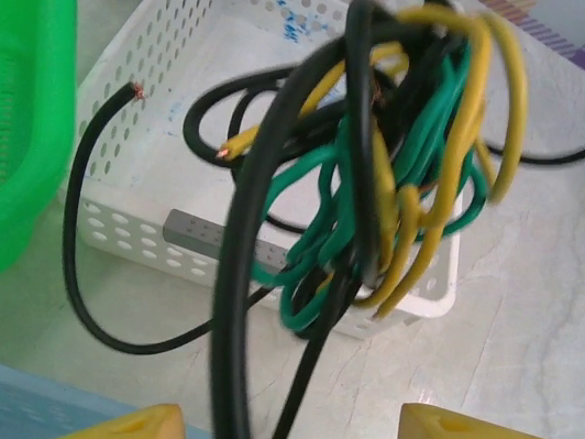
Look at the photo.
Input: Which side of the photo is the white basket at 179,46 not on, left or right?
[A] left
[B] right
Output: [B] right
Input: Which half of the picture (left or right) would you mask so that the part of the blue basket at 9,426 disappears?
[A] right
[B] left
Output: [B] left
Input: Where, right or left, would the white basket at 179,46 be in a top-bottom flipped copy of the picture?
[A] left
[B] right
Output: [A] left
